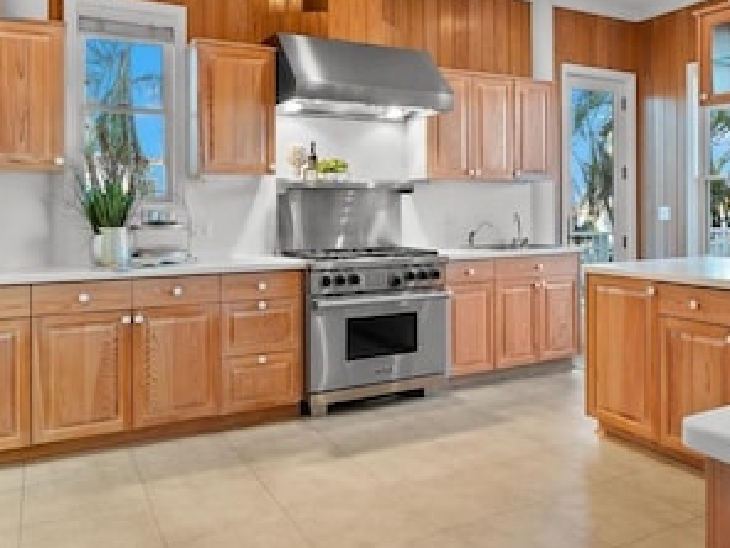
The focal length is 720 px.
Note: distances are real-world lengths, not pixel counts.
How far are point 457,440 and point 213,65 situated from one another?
2.53m

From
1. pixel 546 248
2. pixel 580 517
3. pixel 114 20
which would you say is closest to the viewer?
pixel 580 517

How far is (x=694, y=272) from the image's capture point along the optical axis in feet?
10.2

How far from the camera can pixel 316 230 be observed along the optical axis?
492cm

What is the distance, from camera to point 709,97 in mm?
3405

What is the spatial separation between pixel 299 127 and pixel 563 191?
2.32 metres

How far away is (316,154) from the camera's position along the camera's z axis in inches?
192

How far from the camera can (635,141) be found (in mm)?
6012

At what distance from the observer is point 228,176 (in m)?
4.62

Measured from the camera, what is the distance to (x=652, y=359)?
3279 millimetres

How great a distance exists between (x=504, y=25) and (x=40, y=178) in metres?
3.49

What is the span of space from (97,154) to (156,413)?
4.97 ft

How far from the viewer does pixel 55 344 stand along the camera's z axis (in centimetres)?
377

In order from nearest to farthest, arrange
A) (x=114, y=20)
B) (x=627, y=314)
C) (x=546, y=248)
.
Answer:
1. (x=627, y=314)
2. (x=114, y=20)
3. (x=546, y=248)

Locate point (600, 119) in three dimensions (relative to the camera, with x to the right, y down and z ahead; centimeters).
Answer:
(211, -138, 607)

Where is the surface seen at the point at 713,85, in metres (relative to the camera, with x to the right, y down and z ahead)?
(1.79, -0.96, 3.38)

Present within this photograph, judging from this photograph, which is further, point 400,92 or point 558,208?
point 558,208

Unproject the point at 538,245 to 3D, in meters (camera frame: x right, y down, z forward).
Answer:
(1.41, -0.23, 5.58)

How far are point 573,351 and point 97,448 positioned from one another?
3149 millimetres

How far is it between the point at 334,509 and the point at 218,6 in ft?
10.2

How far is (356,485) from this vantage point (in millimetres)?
3288

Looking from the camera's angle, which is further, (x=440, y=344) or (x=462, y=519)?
(x=440, y=344)

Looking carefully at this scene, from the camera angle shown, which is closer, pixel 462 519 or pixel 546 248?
pixel 462 519
